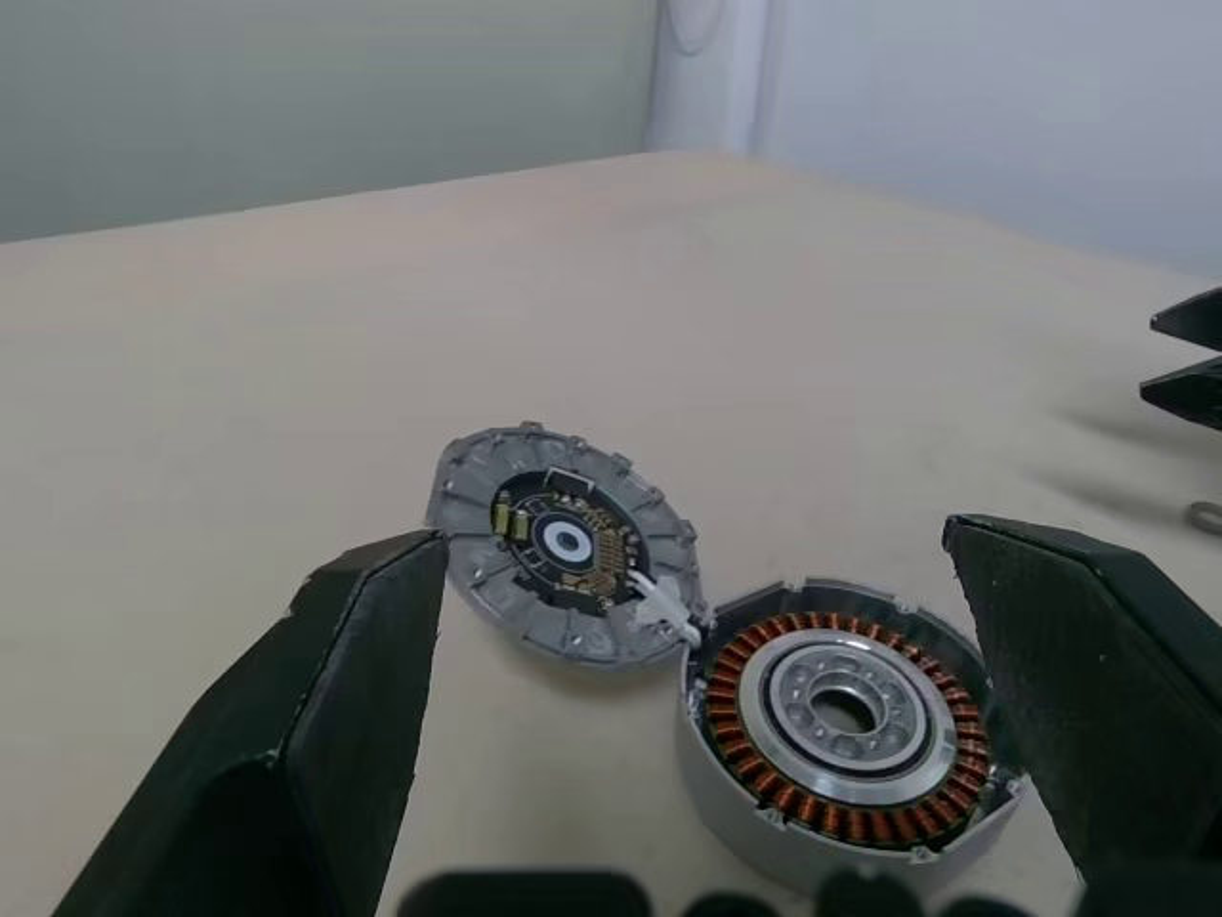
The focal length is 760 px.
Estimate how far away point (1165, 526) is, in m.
0.303
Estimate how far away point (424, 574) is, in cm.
9.1
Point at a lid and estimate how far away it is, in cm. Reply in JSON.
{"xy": [569, 553], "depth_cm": 22.0}
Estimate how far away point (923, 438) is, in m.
0.354
